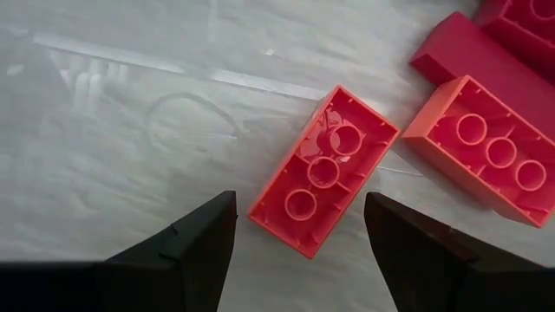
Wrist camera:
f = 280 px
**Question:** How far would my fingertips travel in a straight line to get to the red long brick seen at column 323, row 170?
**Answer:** about 2 centimeters

